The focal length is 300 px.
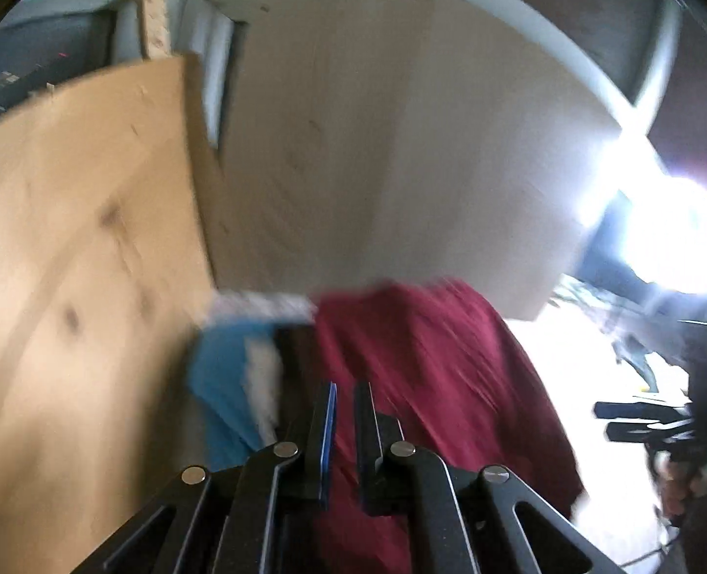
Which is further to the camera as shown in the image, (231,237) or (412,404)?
(231,237)

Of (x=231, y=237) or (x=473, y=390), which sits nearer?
(x=473, y=390)

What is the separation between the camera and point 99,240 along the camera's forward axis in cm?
10.3

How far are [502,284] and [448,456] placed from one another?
35.3 centimetres

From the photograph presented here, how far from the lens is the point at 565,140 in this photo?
31.6 cm

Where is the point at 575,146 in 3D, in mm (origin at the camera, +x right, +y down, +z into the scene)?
(328, -217, 322)

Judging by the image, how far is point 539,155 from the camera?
32.6cm

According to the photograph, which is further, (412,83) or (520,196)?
(520,196)

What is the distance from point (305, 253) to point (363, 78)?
0.690 feet

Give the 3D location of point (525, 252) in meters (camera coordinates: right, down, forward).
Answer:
(0.269, -0.059, 0.417)

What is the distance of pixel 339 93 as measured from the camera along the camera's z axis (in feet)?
0.84

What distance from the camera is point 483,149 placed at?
1.027 ft

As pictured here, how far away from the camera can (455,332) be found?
0.739 ft

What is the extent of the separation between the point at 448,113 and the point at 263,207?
230mm

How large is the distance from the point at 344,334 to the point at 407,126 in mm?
230

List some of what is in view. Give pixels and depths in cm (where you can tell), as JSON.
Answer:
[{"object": "red garment", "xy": [430, 370], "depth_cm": 19.5}, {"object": "wooden board", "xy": [82, 272]}, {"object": "bright light", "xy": [680, 238]}, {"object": "beige panel", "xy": [401, 150], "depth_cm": 30.2}]

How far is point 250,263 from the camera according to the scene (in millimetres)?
345

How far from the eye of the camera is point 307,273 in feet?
1.21
